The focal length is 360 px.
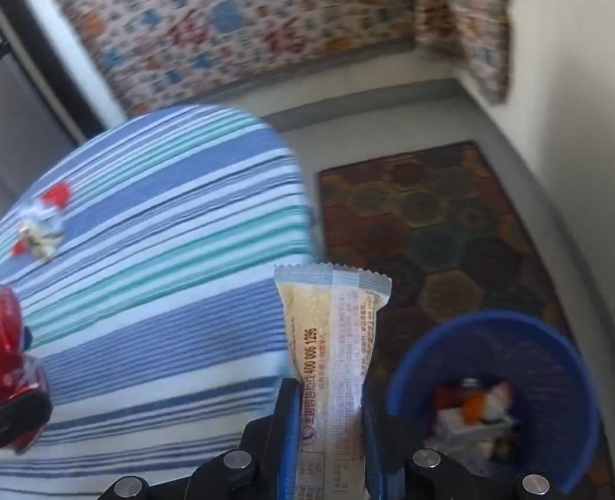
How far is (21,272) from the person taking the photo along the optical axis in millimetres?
338

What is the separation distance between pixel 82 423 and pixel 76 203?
0.296 meters

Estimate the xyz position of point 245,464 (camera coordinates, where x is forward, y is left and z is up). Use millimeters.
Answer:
(70, 15, -48)

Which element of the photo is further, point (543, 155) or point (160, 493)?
point (543, 155)

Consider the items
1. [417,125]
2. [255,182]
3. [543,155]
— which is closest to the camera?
[255,182]

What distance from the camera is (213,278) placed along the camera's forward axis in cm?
24.2

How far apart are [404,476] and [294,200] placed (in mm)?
219

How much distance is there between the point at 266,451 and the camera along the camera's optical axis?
0.252ft

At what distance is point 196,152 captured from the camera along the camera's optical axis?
356mm

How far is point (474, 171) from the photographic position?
2.705 ft

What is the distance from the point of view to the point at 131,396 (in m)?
0.200

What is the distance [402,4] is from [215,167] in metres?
0.783

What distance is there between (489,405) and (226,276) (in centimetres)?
40.4

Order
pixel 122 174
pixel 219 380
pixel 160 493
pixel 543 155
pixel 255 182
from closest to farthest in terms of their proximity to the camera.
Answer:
pixel 160 493
pixel 219 380
pixel 255 182
pixel 122 174
pixel 543 155

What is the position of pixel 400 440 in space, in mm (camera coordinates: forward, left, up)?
(81, -24, -48)

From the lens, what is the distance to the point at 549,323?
21.75 inches

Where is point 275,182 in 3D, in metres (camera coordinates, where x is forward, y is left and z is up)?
(0.286, 0.026, 0.054)

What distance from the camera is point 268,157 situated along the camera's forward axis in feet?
1.026

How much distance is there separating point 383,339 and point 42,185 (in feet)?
2.192

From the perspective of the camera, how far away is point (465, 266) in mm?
672

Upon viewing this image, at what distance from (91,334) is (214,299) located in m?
0.118

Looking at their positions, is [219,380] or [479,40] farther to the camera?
[479,40]

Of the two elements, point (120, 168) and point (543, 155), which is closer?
point (120, 168)
